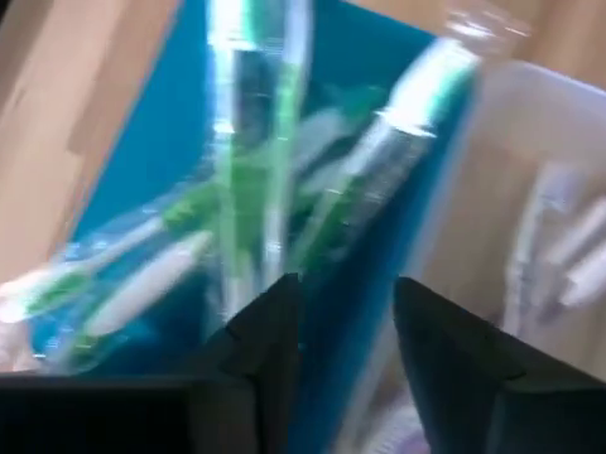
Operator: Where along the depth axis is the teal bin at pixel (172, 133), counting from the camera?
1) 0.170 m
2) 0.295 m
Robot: 1
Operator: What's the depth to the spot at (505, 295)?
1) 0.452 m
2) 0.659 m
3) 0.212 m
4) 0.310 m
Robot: 3
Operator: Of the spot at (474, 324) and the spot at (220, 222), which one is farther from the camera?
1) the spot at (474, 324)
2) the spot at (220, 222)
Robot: 2
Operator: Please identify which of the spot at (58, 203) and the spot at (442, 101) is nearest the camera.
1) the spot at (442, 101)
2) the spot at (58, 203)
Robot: 1
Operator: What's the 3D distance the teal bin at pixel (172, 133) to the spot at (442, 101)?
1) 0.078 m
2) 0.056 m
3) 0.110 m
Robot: 3
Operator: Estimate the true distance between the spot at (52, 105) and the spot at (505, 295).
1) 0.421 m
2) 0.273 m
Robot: 2
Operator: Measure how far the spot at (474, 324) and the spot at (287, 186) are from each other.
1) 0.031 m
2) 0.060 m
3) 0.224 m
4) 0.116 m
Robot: 4
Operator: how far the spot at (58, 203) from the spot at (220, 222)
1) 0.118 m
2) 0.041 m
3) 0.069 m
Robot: 1
